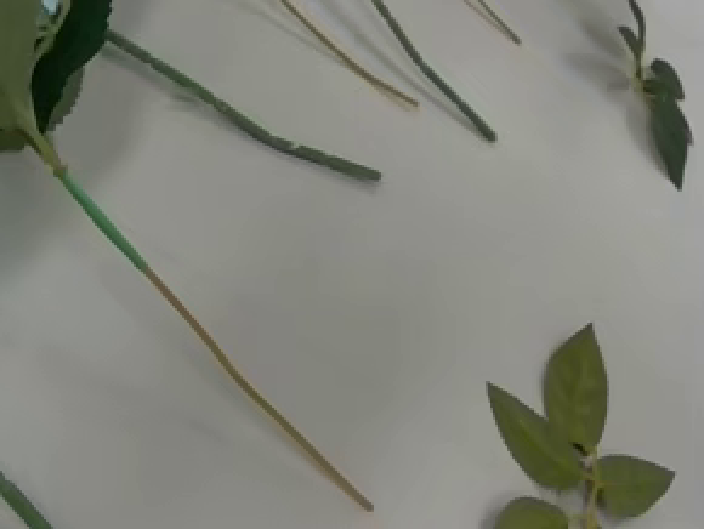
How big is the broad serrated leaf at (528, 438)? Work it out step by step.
Real size ~ 6.0 cm
Edges: (488, 398), (576, 486)
Size in the image = sqrt((576 - 488)**2 + (486 - 398)**2) = 124 px
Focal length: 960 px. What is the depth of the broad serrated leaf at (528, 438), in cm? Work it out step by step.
Depth = focal length * real size / size in the image = 960 * 6.0 / 124 = 46.5 cm
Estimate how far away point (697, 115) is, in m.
0.752
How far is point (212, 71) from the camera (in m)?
0.469
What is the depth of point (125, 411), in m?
0.352
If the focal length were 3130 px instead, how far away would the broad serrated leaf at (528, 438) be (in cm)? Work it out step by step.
Depth = focal length * real size / size in the image = 3130 * 6.0 / 124 = 151.5 cm
